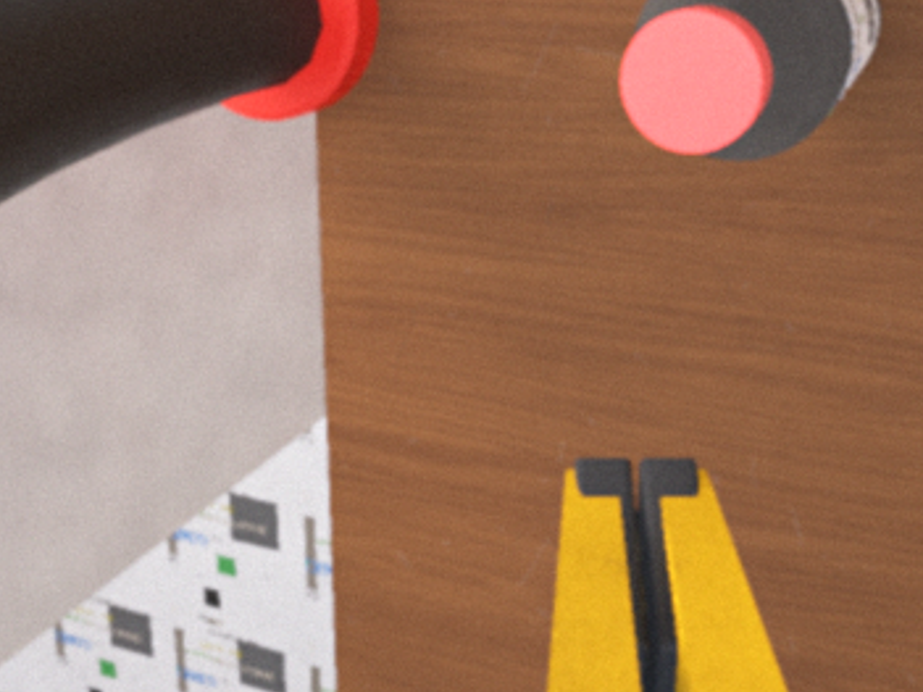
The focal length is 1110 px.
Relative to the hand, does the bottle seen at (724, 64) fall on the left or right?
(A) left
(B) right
(B)
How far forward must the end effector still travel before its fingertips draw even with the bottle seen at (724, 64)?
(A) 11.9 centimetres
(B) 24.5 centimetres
(A)
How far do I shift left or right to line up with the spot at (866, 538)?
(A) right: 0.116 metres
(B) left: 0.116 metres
(A)
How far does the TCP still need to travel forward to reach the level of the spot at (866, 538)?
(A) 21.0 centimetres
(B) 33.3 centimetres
(A)
